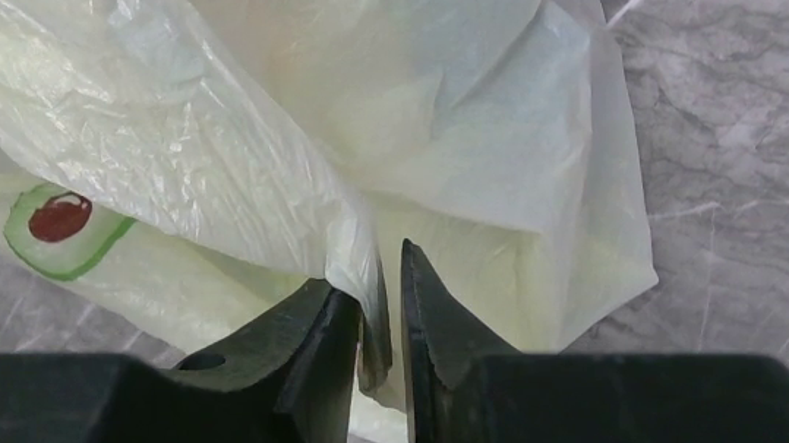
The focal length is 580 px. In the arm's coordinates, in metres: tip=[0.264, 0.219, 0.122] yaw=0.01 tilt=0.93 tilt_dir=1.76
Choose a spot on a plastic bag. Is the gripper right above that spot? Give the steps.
Plastic bag: at (302, 54)
Going straight down, the gripper lands at: (444, 238)
Offset right in the picture ≈ -0.059 m
Offset up in the picture ≈ 0.080 m
Picture right, in the arm's axes = (cos(yaw), sin(yaw)) = (cos(0.01), sin(0.01)) = (1.000, 0.010)
Picture up, in the arm's axes = (-sin(yaw), cos(yaw)) = (-0.010, 1.000)
Move = offset right * picture right + offset up * picture up = -0.059 * (1.000, 0.010) + 0.080 * (-0.010, 1.000) = (-0.060, 0.079) m
Target = tip + move = (0.264, 0.219) + (-0.060, 0.079) = (0.204, 0.298) m
Length of the move = sqrt((-0.060)^2 + 0.079^2) = 0.099 m
Lined up (within 0.02 m)? 0.099 >= 0.02, so no
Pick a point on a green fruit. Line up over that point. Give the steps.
Green fruit: at (57, 233)
Going straight down, the gripper lands at: (444, 238)
Offset right in the picture ≈ -0.135 m
Offset up in the picture ≈ 0.003 m
Picture right, in the arm's axes = (cos(yaw), sin(yaw)) = (cos(0.01), sin(0.01)) = (1.000, 0.010)
Picture up, in the arm's axes = (-sin(yaw), cos(yaw)) = (-0.010, 1.000)
Move = offset right * picture right + offset up * picture up = -0.135 * (1.000, 0.010) + 0.003 * (-0.010, 1.000) = (-0.135, 0.002) m
Target = tip + move = (0.264, 0.219) + (-0.135, 0.002) = (0.129, 0.221) m
Length of the move = sqrt((-0.135)^2 + 0.002^2) = 0.135 m
Lined up before the move (within 0.02 m)? 0.135 >= 0.02, so no
